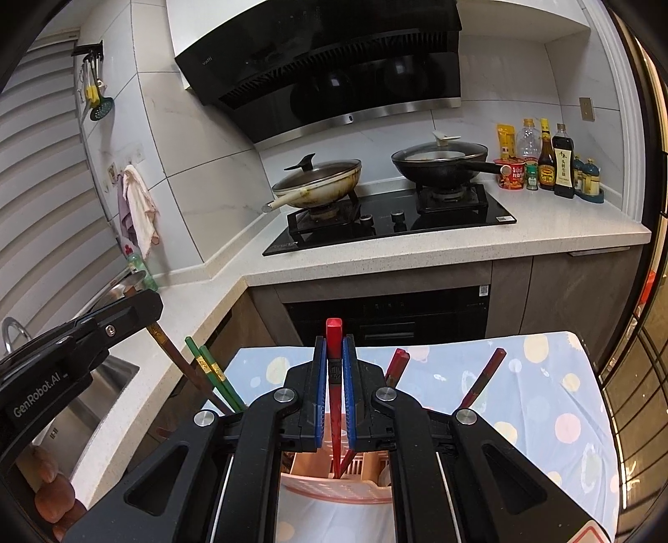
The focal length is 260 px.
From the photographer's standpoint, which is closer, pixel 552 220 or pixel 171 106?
pixel 552 220

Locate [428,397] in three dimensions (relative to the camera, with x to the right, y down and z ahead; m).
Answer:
(0.134, 0.169, 0.330)

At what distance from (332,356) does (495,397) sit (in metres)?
0.317

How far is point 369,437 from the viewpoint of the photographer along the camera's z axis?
6.6 cm

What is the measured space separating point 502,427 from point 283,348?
15.56 inches

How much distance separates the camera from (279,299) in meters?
0.762

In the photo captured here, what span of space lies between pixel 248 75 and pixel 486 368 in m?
0.943

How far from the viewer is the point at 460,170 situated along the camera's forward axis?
0.616 meters

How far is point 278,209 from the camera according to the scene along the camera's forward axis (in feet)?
3.966

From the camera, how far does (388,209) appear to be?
0.836 metres

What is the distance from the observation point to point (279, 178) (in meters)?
1.141

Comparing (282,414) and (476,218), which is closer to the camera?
(282,414)

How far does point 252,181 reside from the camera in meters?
1.033

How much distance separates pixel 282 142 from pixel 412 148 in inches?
22.07

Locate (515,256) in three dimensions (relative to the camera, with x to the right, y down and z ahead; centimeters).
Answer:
(42.6, -5.8, 50.4)

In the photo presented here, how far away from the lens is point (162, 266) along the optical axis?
0.812 metres

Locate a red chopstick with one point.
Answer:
[334, 397]
